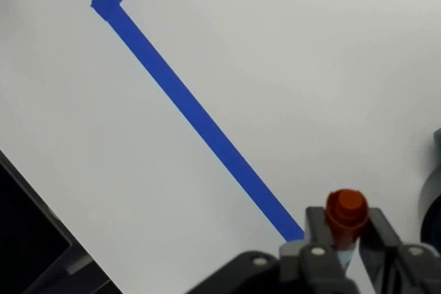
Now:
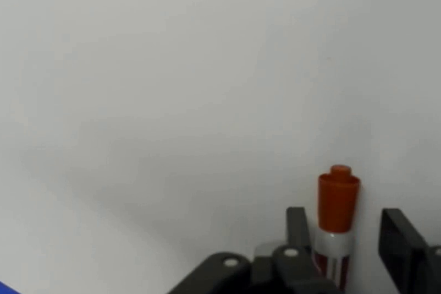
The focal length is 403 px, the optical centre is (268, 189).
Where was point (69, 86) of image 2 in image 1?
[273, 30]
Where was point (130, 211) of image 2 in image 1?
[281, 94]
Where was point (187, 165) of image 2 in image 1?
[314, 77]
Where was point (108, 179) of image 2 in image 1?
[276, 76]
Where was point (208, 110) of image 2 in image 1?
[331, 52]
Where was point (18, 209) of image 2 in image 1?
[231, 83]
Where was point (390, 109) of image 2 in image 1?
[416, 67]
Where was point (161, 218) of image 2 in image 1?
[295, 101]
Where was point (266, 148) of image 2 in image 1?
[353, 75]
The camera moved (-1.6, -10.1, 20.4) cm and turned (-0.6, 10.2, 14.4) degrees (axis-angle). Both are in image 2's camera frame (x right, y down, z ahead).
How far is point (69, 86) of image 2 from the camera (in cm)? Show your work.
In image 1: (273, 30)
Lens distortion: small
Corrected for the turn = (273, 30) rotated by (0.6, -10.2, -14.4) degrees = (160, 34)
Shift in x = 160 - 69 = 91 px
Pixels from centre = 160 - 268 = -108 px
Depth = (focal length × move right - pixels from centre × move ahead) / shift = (403 × (-1.6) - (-108) × 20.4) / 91 = (-644.8 - (-2203.2)) / 91 = 1558.4 / 91 = 17.1 cm
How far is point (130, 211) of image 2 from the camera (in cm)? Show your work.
In image 1: (281, 94)
Lens distortion: small
Corrected for the turn = (281, 94) rotated by (0.6, -10.2, -14.4) degrees = (184, 97)
Shift in y = 97 - 211 = -114 px
Pixels from centre = 97 - 189 = -92 px
Depth = (focal length × move down - pixels from centre × move ahead) / shift = (403 × (-10.1) - (-92) × 20.4) / (-114) = (-4070.3 - (-1876.8)) / (-114) = -2193.5 / (-114) = 19.2 cm
